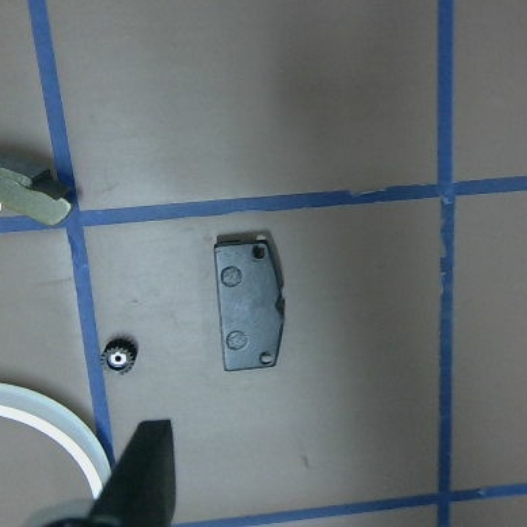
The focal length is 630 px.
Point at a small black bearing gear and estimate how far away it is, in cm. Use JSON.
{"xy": [121, 351], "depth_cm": 42.4}
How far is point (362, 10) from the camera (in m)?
0.397
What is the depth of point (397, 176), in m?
0.425
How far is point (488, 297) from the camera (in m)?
0.452
